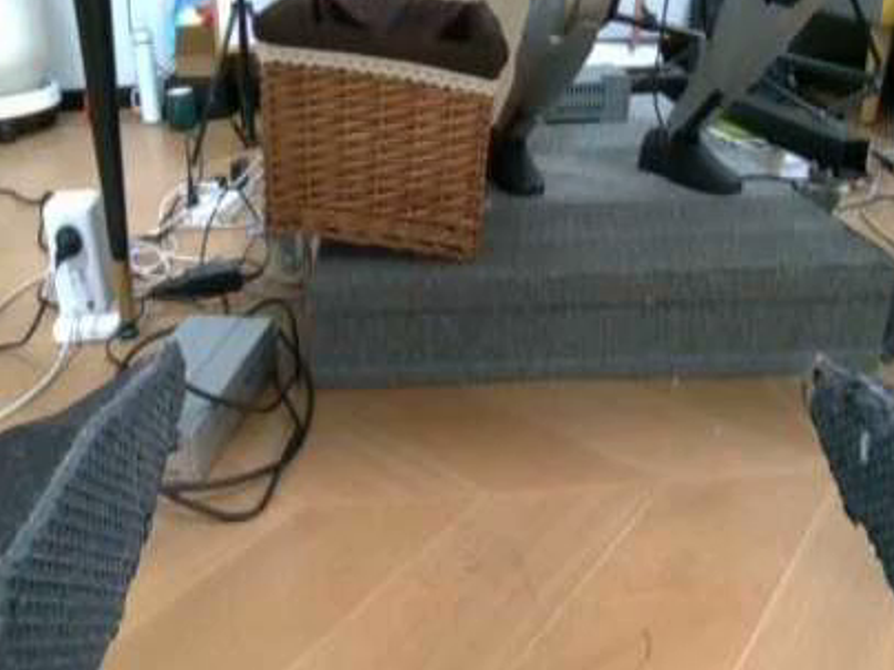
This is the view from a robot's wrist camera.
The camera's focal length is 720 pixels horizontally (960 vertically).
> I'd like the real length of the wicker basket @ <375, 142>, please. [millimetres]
283 mm
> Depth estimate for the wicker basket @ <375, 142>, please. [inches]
35.8 in
